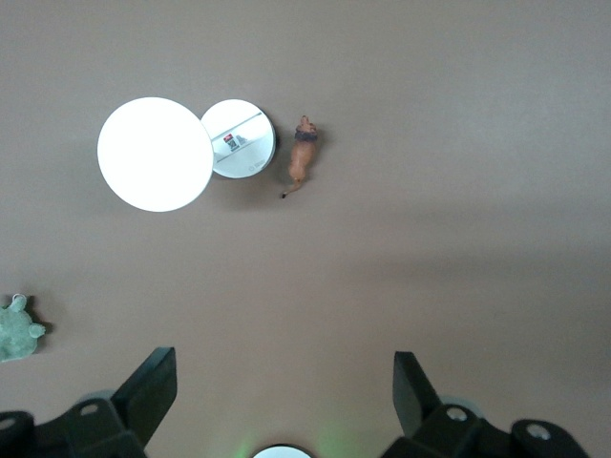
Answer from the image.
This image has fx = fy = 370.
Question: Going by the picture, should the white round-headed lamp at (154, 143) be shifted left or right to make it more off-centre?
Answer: left

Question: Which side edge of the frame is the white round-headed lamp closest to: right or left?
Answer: left

